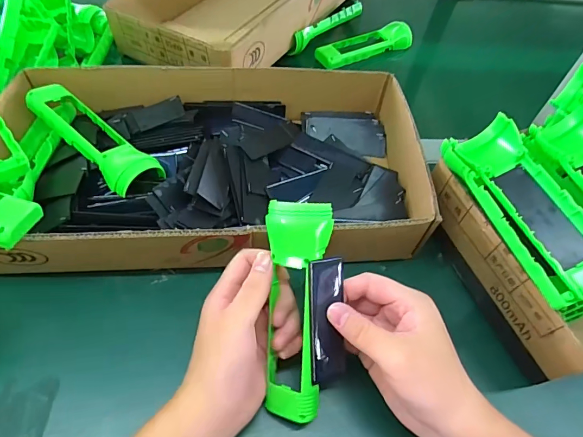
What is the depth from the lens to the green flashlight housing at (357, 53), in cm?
61.3
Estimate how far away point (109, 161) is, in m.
0.370
